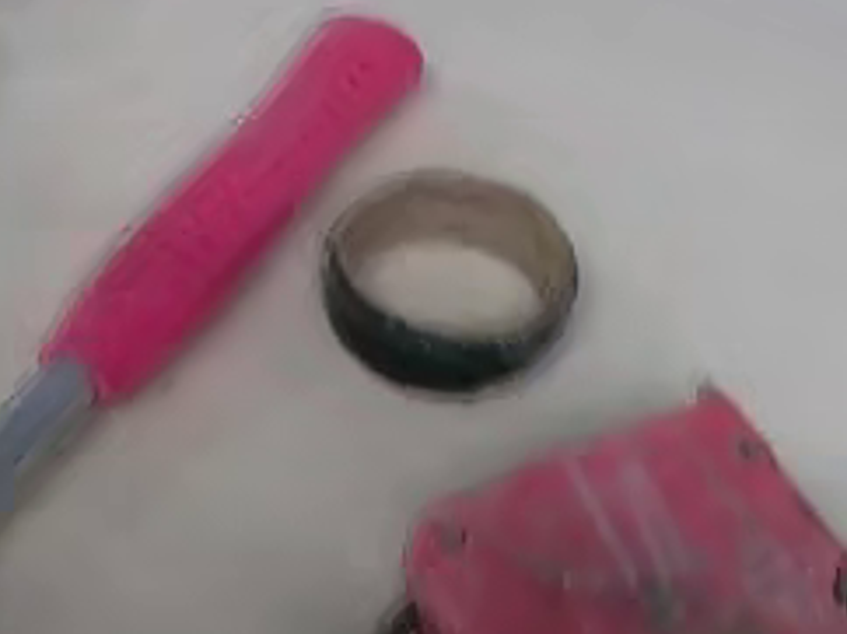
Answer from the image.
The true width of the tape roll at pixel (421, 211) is 0.043 metres.
